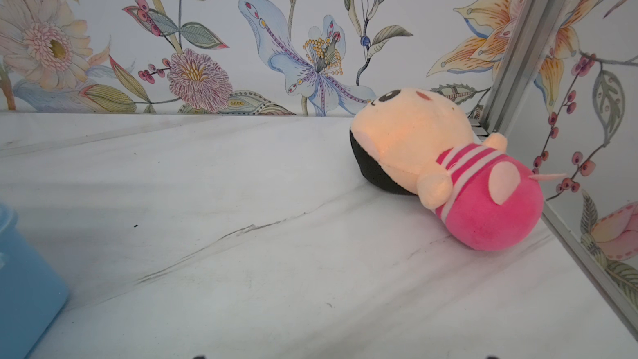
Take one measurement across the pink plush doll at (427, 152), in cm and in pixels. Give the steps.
True size ≈ 16.6 cm
Opposite edges: (362, 109), (536, 224)
Size in the image = √((536 - 362)² + (224 - 109)²) = 209 px
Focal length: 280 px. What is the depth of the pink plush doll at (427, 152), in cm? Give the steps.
Depth = focal length × true size / size in the image = 280 × 16.6 / 209 = 22.2 cm
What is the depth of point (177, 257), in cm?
22.5
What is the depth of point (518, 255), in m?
0.242
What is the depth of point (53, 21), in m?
0.355
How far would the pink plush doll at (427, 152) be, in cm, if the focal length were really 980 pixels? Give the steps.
Depth = focal length × true size / size in the image = 980 × 16.6 / 209 = 77.8 cm
